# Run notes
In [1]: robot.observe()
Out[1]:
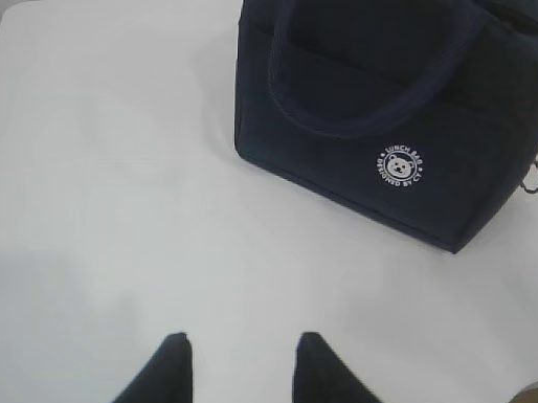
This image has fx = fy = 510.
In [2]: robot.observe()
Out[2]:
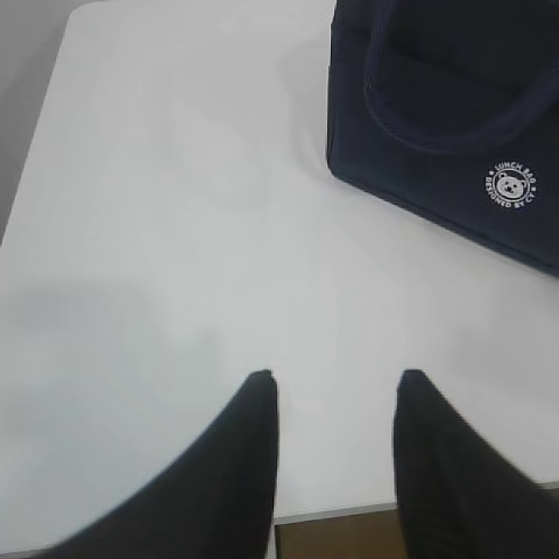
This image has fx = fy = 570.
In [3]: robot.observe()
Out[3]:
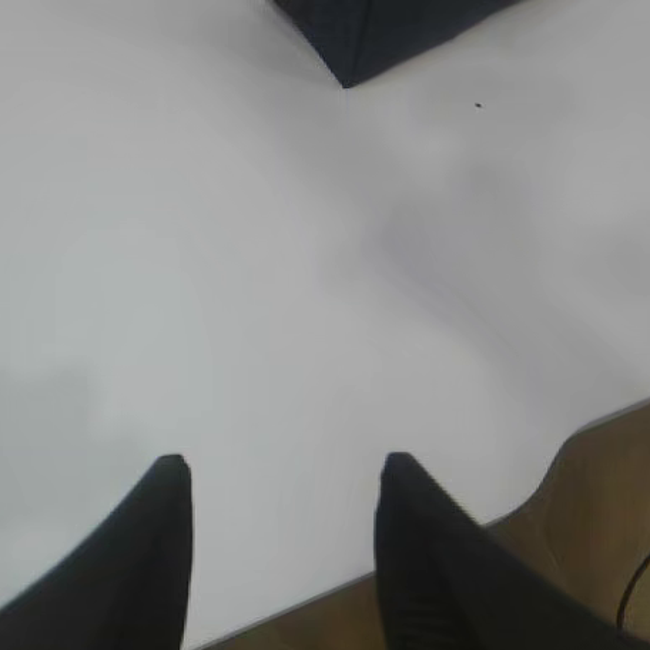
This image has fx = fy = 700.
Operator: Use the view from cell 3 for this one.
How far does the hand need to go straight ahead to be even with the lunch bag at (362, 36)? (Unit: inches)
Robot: 15.4 inches
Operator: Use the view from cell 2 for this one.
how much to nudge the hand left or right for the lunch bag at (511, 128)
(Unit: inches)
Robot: 4.3 inches to the right
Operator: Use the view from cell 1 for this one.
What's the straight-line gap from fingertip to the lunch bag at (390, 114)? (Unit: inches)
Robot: 10.8 inches
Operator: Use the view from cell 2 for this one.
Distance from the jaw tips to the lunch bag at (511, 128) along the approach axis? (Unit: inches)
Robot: 10.1 inches
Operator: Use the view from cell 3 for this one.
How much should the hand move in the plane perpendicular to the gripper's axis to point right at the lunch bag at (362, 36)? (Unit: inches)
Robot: 2.2 inches to the right and 3.3 inches up
